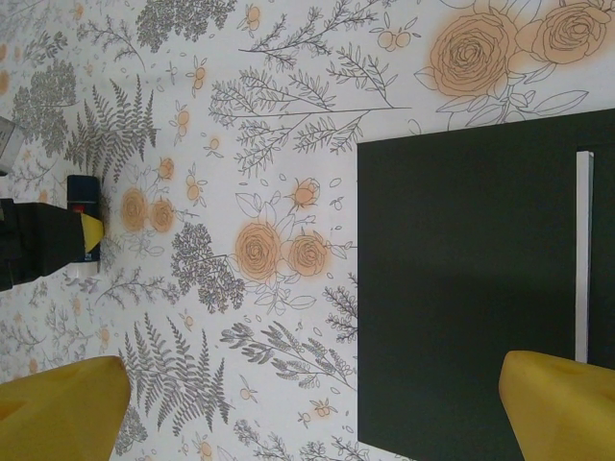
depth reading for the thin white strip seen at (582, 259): 0.16 m.
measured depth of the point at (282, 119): 0.25 m.
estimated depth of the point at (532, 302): 0.17 m.
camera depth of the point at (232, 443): 0.28 m.
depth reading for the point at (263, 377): 0.26 m.
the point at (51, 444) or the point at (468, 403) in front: The point at (51, 444).
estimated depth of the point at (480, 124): 0.18 m.
